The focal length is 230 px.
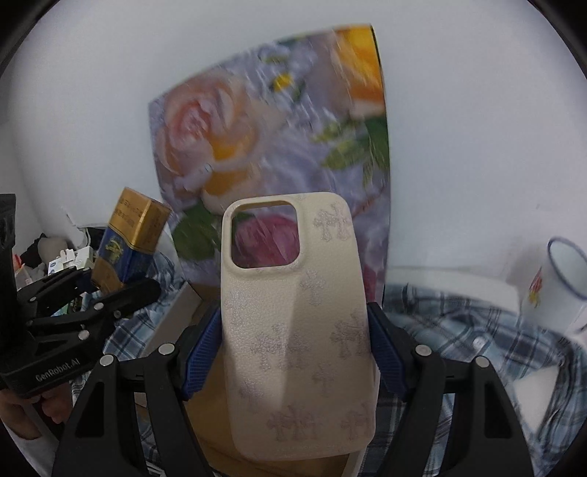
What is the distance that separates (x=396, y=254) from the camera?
0.280 meters

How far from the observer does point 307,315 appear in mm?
99

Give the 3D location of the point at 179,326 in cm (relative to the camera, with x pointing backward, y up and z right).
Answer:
(-24.8, -10.3, -14.6)

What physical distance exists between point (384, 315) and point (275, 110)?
0.596 ft

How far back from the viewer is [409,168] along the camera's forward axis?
0.209m

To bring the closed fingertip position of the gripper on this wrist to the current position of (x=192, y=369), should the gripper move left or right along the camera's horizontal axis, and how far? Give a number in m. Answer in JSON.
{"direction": "left", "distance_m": 0.038}

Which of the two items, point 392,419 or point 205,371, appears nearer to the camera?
point 205,371

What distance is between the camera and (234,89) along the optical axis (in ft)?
0.580

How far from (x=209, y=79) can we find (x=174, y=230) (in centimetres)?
21.1

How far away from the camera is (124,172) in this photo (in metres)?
0.327

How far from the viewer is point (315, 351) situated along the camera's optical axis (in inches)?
3.61

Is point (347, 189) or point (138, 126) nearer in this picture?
point (347, 189)

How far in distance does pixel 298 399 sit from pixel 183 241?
0.914 feet

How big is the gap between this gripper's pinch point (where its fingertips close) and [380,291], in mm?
124

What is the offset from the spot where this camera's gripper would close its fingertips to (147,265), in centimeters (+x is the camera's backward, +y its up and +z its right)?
(-0.2, 2.2, -10.1)

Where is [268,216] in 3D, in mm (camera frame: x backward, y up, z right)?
(-227, 29, -26)

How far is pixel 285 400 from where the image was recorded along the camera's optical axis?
0.081 meters

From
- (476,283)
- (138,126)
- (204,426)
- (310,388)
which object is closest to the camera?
(310,388)

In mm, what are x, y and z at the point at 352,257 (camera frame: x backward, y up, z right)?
(-111, -6, 30)

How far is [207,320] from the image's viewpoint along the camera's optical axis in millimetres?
94

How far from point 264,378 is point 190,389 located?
0.035 metres

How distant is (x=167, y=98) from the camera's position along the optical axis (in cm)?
20.5

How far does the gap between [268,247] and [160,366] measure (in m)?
0.188

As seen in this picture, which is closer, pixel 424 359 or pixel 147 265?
pixel 424 359

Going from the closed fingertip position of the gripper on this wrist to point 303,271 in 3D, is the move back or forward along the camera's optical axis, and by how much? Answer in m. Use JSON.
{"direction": "back", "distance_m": 0.021}

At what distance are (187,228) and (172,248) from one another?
0.160 meters

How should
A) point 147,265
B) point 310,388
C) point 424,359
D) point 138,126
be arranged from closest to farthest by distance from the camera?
1. point 424,359
2. point 310,388
3. point 147,265
4. point 138,126
